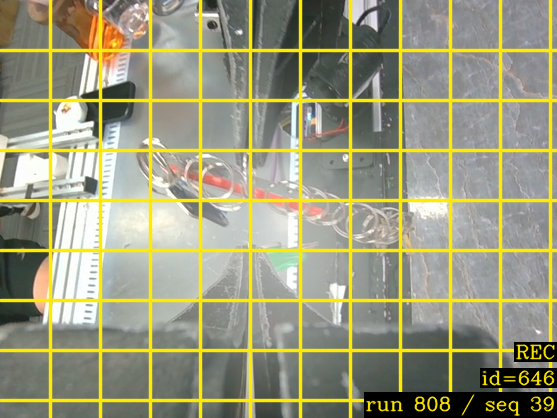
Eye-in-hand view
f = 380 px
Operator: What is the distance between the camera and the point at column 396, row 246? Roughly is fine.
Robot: The point at column 396, row 246 sits about 49 centimeters away.
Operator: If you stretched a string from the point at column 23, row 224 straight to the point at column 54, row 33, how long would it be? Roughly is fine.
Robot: The distance is about 117 centimeters.
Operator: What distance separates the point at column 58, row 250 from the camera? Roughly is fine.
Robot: Close to 67 centimeters.
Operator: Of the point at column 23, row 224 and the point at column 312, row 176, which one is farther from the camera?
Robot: Probably the point at column 23, row 224.
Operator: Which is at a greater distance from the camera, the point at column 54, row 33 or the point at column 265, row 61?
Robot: That's the point at column 54, row 33.
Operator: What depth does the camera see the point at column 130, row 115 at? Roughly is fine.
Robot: 68 centimeters, roughly.
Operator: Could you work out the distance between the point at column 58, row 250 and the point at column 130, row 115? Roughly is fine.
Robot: Straight line: 29 centimeters.
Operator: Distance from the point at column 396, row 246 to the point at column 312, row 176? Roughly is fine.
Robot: Around 15 centimeters, point to point.
